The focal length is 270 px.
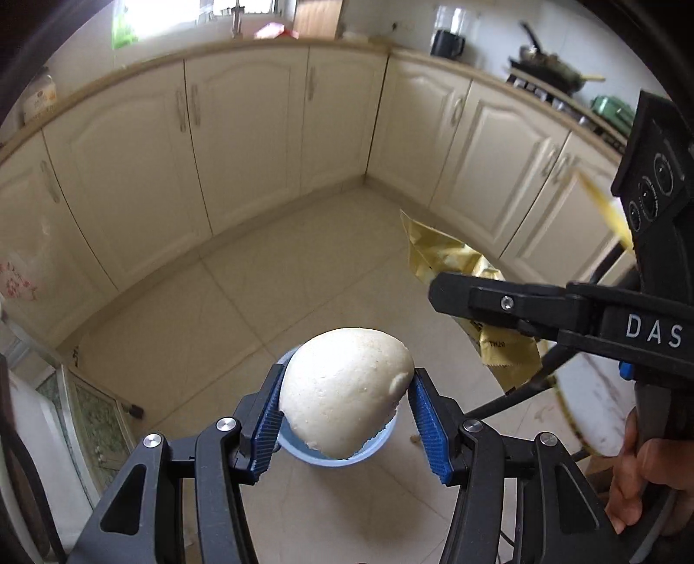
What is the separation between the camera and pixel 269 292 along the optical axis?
0.924 meters

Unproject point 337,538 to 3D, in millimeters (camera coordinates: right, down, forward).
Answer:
(-29, 600, 513)

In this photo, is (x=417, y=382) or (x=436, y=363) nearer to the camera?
(x=417, y=382)

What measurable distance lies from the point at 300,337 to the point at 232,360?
226 mm

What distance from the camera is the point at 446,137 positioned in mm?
897

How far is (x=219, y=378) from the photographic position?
28.67 inches

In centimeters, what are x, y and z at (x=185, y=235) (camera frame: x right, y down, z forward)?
(-58.0, -24.4, 83.4)

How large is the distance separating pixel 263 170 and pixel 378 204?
611 mm

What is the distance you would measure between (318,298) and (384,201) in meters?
0.692

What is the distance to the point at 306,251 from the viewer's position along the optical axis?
41.34 inches

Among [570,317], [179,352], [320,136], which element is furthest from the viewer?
[320,136]

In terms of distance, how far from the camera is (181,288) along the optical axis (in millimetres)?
883

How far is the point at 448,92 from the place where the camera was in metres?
0.752

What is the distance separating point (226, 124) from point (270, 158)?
246 millimetres

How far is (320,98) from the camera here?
0.788 m

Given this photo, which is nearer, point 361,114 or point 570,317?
point 570,317

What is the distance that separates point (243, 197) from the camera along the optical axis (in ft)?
3.010
